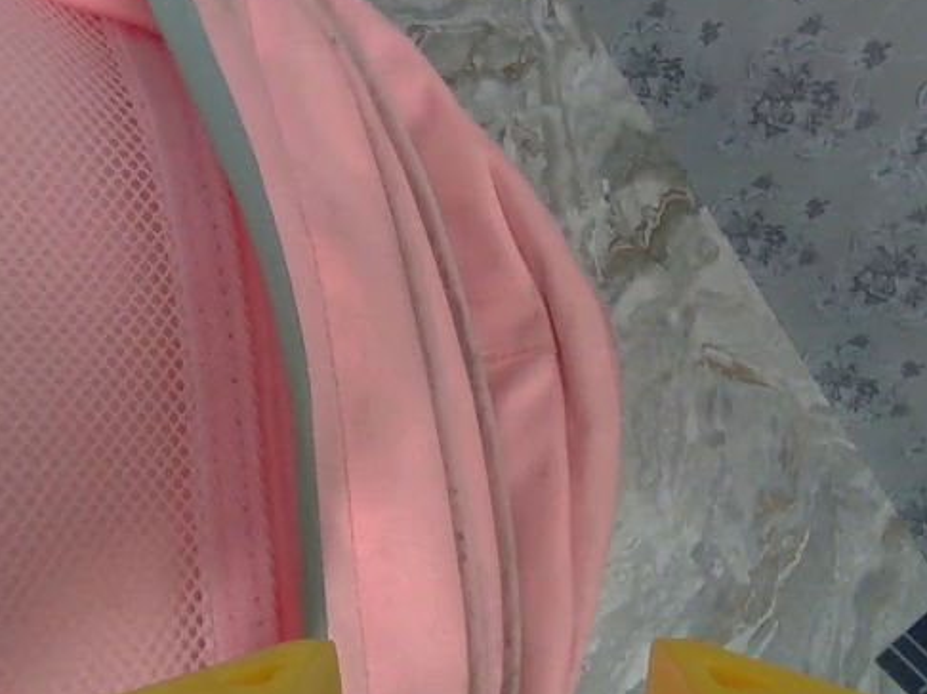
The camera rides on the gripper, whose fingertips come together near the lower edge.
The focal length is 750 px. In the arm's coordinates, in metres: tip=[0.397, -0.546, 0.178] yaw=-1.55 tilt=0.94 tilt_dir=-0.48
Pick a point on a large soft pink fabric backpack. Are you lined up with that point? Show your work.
Large soft pink fabric backpack: pixel (237, 351)
Where the gripper would land if lowered straight down: (331, 674)
Offset right in the picture ≈ -0.026 m
Offset up in the picture ≈ 0.055 m
Picture right, in the arm's axes = (cos(yaw), sin(yaw)) = (cos(-1.55), sin(-1.55)) = (0.021, -1.000)
Picture up, in the arm's axes = (-sin(yaw), cos(yaw)) = (1.000, 0.021)
Move = offset right × picture right + offset up × picture up = -0.026 × (0.021, -1.000) + 0.055 × (1.000, 0.021) = (0.054, 0.027) m
Target = tip + move = (0.397, -0.546) + (0.054, 0.027) = (0.451, -0.519) m
Length of the move = √(0.054² + 0.027²) = 0.060 m
Lined up (within 0.02 m)? 0.060 ≥ 0.02, so no
